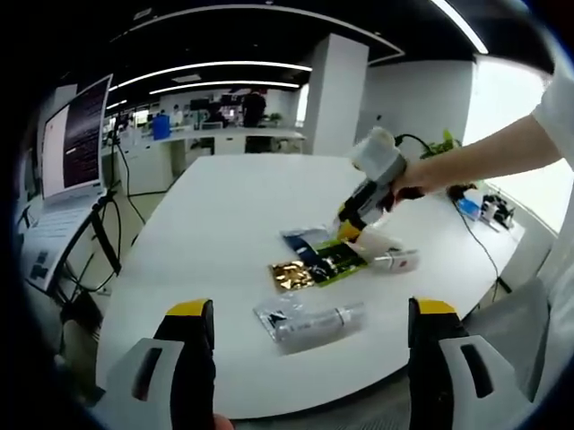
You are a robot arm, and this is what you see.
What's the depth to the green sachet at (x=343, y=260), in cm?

35.1

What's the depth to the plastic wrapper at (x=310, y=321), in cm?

20.7

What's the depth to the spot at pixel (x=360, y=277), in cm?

31.9

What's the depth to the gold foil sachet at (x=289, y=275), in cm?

30.6

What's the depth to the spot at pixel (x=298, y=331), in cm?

19.5

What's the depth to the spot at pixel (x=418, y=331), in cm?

6.7

